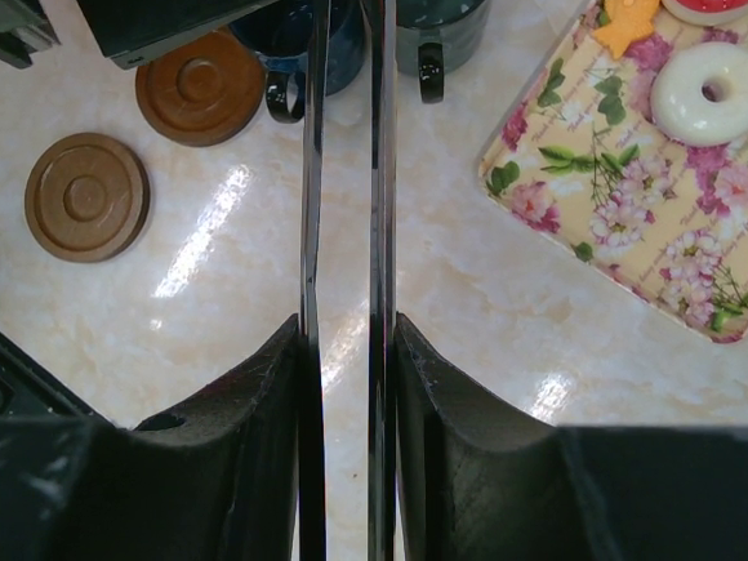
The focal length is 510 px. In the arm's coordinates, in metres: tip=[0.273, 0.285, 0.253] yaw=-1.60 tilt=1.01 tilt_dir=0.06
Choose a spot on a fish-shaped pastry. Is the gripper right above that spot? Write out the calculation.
Fish-shaped pastry: pixel (633, 3)
Spot straight below the gripper: (398, 323)
Gap right in the picture ≈ 0.170 m
Gap up in the picture ≈ 0.226 m
Picture right, in the arm's axes = (cos(yaw), sin(yaw)) = (cos(-1.60), sin(-1.60)) = (-0.029, -1.000)
Picture up, in the arm's axes = (-sin(yaw), cos(yaw)) = (1.000, -0.029)
Move = gap right × picture right + gap up × picture up = 0.170 × (-0.029, -1.000) + 0.226 × (1.000, -0.029) = (0.221, -0.177) m
Target = tip + move = (0.273, 0.285) + (0.221, -0.177) = (0.494, 0.108) m
Distance to move = √(0.221² + (-0.177)²) = 0.283 m
Lined up (within 0.02 m)? 0.283 ≥ 0.02, so no
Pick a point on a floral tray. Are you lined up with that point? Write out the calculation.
Floral tray: pixel (669, 218)
Spot straight below the gripper: (398, 323)
Gap right in the picture ≈ 0.194 m
Gap up in the picture ≈ 0.075 m
Picture right, in the arm's axes = (cos(yaw), sin(yaw)) = (cos(-1.60), sin(-1.60)) = (-0.029, -1.000)
Picture up, in the arm's axes = (-sin(yaw), cos(yaw)) = (1.000, -0.029)
Move = gap right × picture right + gap up × picture up = 0.194 × (-0.029, -1.000) + 0.075 × (1.000, -0.029) = (0.069, -0.196) m
Target = tip + move = (0.273, 0.285) + (0.069, -0.196) = (0.342, 0.089) m
Distance to move = √(0.069² + (-0.196)²) = 0.208 m
Lined up (within 0.02 m)? 0.208 ≥ 0.02, so no
